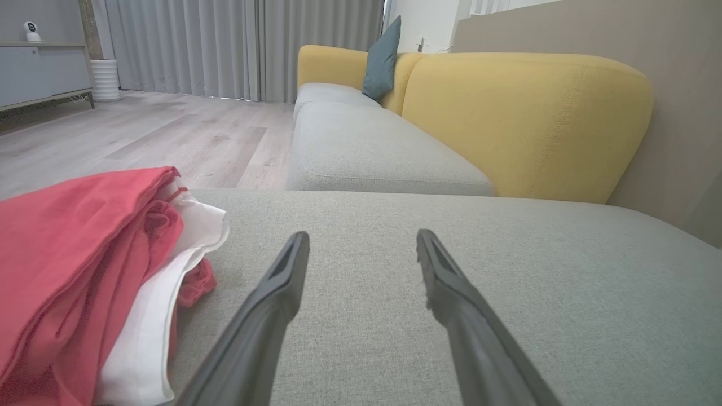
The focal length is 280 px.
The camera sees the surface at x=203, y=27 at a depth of 302 cm.
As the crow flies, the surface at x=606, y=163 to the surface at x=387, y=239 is 71 cm.
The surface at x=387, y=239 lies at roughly 36 cm from the camera.
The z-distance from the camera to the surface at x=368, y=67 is 201 cm.
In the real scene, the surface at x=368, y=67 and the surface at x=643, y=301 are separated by 210 cm, point to point.
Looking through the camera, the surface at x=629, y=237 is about 45 cm away.
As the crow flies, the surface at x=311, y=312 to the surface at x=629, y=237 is 54 cm.
